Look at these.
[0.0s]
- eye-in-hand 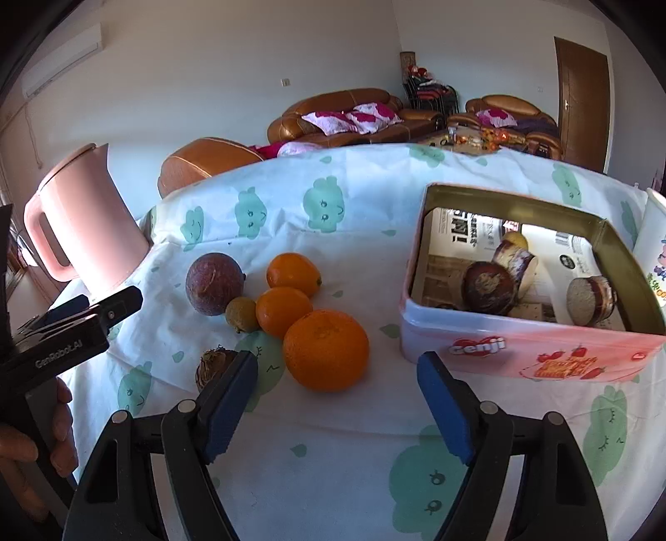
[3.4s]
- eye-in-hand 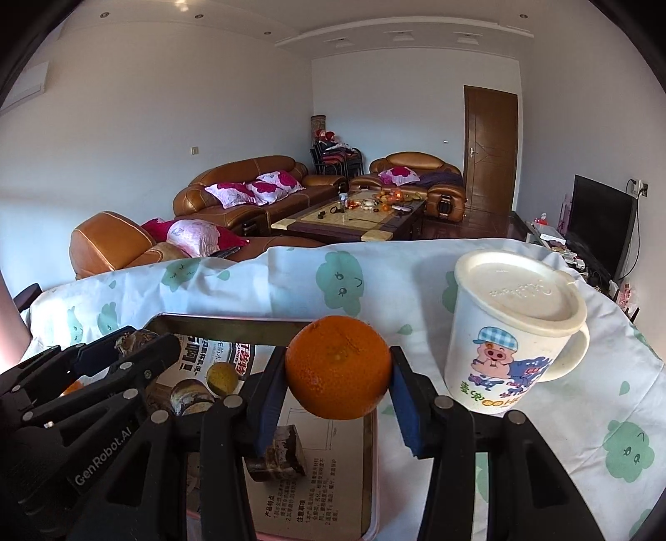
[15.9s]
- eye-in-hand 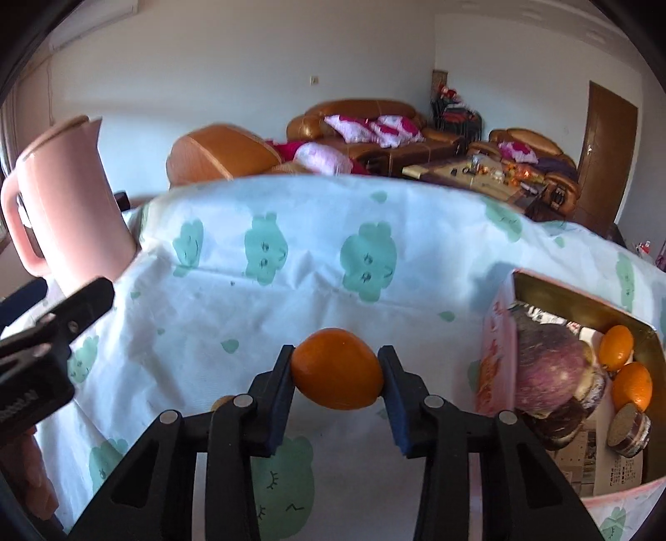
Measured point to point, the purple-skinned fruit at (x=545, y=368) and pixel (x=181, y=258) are 313 mm apart.
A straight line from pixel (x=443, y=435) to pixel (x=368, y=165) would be 2060 mm long.
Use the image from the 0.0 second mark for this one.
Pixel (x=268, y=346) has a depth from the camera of 168 mm.
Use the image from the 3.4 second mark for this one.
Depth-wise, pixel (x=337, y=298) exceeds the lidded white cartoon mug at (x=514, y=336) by 122 mm.
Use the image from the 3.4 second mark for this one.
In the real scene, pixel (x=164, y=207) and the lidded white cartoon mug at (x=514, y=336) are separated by 2831 mm, point to point.
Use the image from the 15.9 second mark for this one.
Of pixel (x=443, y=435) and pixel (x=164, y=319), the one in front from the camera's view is pixel (x=443, y=435).
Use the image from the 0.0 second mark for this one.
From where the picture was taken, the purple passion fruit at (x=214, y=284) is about 169 mm away.
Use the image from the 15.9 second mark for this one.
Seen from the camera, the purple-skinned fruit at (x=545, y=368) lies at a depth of 83 mm.
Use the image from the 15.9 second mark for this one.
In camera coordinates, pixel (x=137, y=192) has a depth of 1539 mm.
